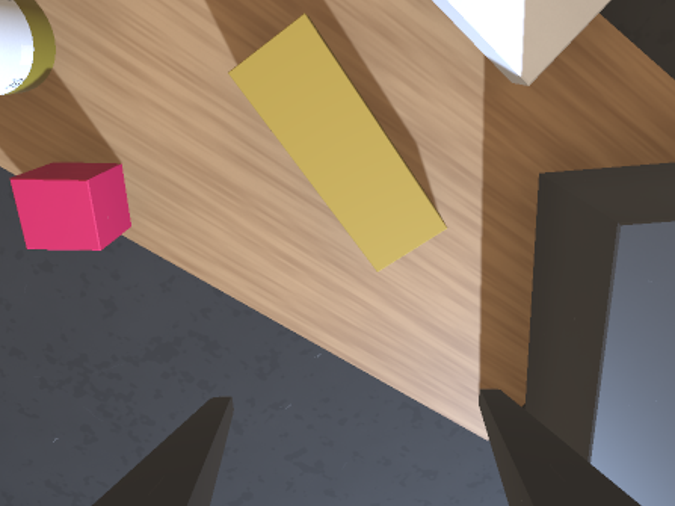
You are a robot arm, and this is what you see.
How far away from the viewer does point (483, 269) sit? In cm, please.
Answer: Somewhere near 23.7 centimetres.
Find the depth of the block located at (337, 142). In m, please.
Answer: Roughly 0.191 metres.
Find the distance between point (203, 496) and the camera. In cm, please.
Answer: 9.5 centimetres or so.
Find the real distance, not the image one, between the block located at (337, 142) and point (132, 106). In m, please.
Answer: Roughly 0.094 metres in a straight line.
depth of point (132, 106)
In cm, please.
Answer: Somewhere near 21.0 centimetres.
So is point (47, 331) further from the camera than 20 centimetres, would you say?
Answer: Yes.
